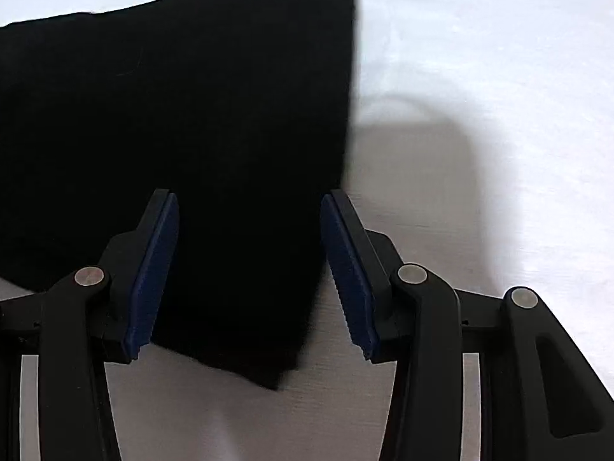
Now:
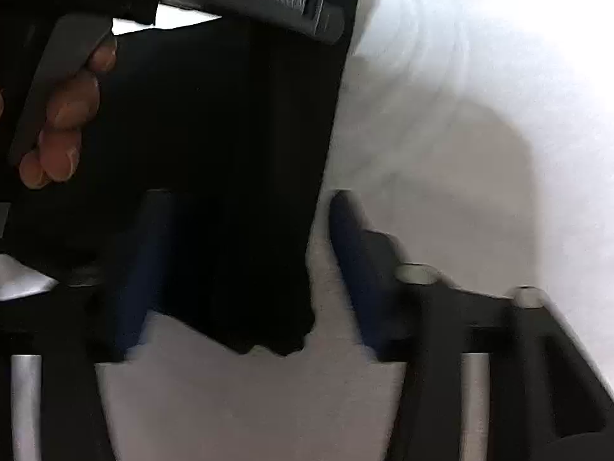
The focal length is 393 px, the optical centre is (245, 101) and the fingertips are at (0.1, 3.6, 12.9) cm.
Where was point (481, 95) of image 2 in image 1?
[411, 95]
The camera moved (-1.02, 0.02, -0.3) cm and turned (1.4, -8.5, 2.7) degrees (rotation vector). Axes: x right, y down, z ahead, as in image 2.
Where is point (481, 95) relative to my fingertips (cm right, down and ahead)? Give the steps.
Same point in image 1: (411, 95)
Lens distortion: too large to triangulate
Depth by eye ≈ 17.1 cm
Right of the camera ≈ 11.8 cm
Down from the camera ≈ -0.3 cm
From the fingertips = (right, down, depth) - fingertips = (11.8, -0.3, 17.1) - (0.1, 3.6, 12.9) = (11.7, -3.9, 4.2) cm
Would closing now pinch that exact spot? no
